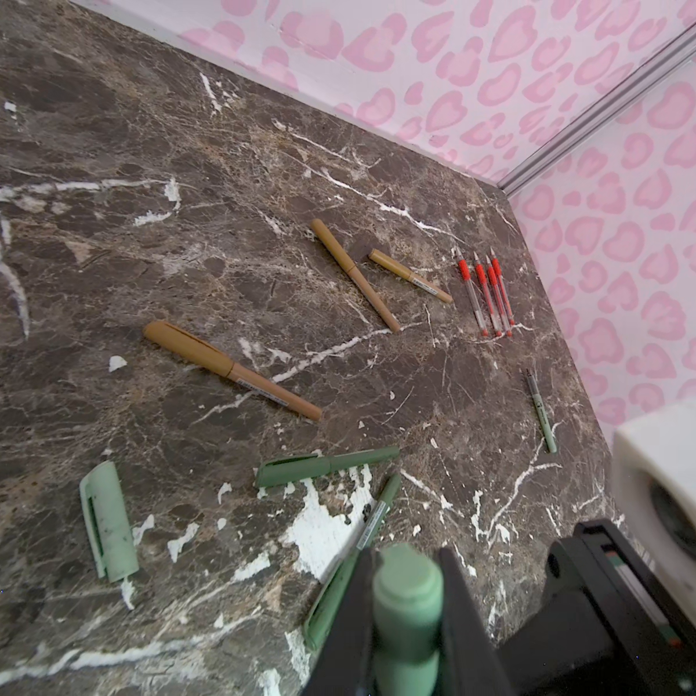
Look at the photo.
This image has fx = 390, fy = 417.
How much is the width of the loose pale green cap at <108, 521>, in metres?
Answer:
about 0.021 m
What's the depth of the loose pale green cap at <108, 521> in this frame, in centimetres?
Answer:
about 20.7 cm
